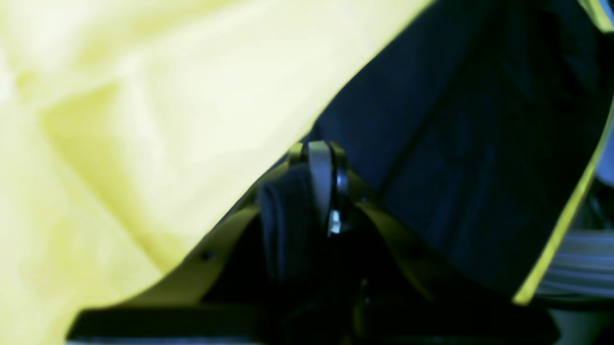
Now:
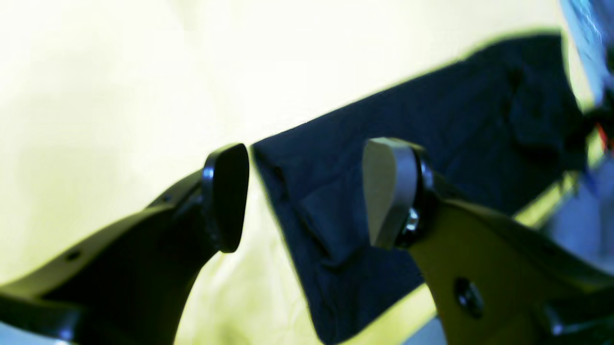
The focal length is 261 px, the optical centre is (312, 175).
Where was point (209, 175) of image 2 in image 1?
moved
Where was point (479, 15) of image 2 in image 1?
out of view
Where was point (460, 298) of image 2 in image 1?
on the gripper
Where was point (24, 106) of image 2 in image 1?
out of view
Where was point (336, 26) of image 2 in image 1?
[292, 81]
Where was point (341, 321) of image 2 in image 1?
out of view
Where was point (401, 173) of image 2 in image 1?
moved
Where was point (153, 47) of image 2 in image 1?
[80, 246]
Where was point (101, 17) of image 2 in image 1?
[0, 245]
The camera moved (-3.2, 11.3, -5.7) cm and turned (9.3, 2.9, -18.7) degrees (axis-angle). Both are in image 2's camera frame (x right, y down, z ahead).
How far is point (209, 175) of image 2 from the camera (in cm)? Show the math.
Same point in image 1: it moved, so can't triangulate
Estimated depth ≈ 8.2 cm
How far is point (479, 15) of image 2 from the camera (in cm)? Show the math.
Same point in image 1: out of view, so can't triangulate
Estimated depth ≈ 41.0 cm
